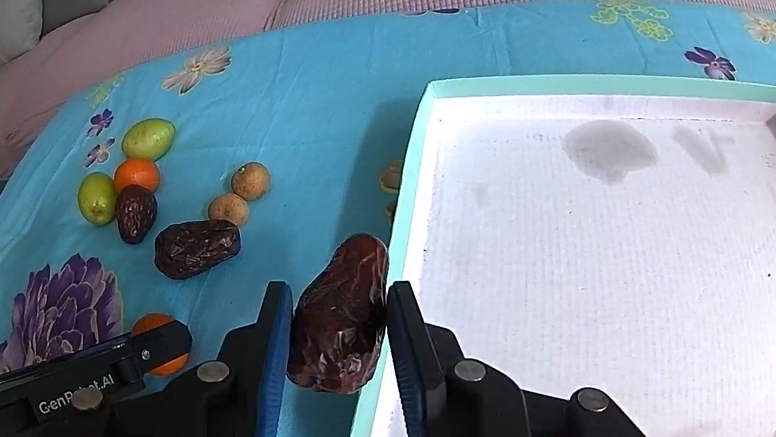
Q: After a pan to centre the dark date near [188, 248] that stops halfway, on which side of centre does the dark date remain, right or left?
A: left
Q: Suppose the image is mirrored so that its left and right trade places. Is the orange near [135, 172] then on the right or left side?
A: right
